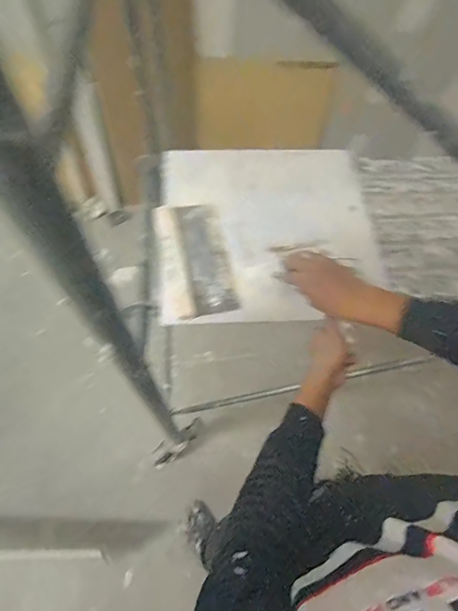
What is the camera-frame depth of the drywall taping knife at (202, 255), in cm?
68.3
